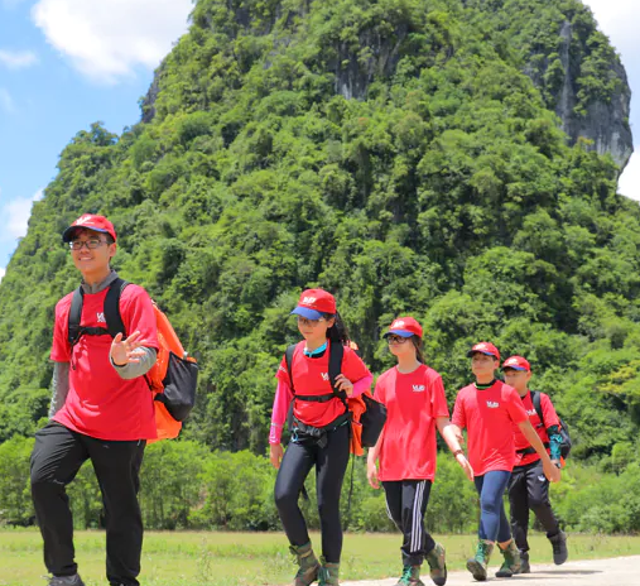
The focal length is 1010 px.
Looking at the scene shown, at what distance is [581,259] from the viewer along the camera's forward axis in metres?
57.6

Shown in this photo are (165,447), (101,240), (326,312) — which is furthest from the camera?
(165,447)

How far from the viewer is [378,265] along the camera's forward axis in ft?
184

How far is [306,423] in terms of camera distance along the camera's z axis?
6636mm

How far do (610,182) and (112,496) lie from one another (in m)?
65.5

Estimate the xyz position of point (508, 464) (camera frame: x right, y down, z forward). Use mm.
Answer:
(1597, 1453, 8516)

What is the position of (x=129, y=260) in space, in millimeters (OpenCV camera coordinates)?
(-12074, -2033, 64905)

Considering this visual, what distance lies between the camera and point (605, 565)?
11.1 m

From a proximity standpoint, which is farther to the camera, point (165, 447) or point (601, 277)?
point (601, 277)

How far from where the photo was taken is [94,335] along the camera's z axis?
5.34 meters

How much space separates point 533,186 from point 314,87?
20.7 meters

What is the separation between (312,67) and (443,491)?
4822 cm

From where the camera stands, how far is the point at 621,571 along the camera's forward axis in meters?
9.83

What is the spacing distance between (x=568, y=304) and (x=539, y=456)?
157 ft

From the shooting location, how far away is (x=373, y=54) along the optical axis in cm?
7189

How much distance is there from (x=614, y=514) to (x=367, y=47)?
5014 cm

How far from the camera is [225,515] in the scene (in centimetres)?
3603

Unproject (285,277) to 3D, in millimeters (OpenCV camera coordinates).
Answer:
(-1971, -913, 58962)

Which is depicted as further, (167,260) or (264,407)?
(167,260)

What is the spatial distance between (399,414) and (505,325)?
45286mm

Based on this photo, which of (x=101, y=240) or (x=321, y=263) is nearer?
(x=101, y=240)

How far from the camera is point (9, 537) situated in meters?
29.8

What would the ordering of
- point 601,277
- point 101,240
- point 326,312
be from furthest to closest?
point 601,277 → point 326,312 → point 101,240
